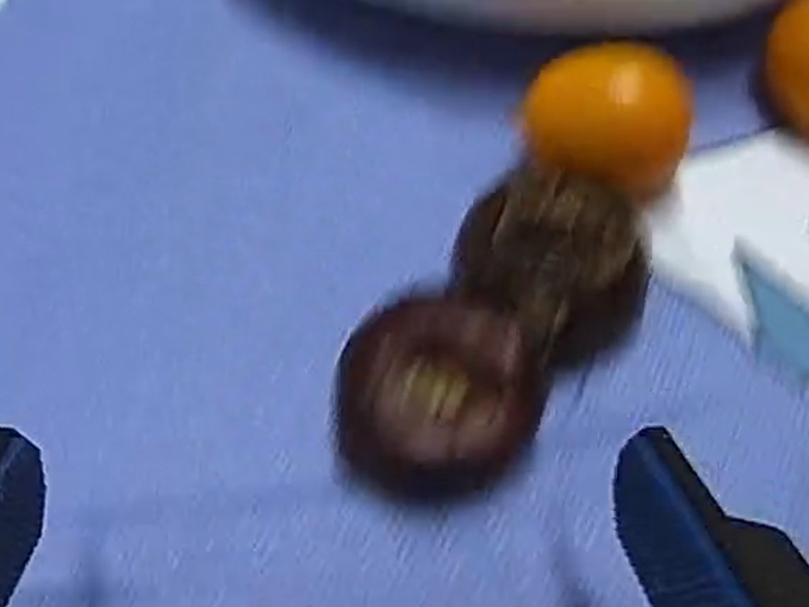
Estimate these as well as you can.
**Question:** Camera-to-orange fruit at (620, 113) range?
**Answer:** 182 mm

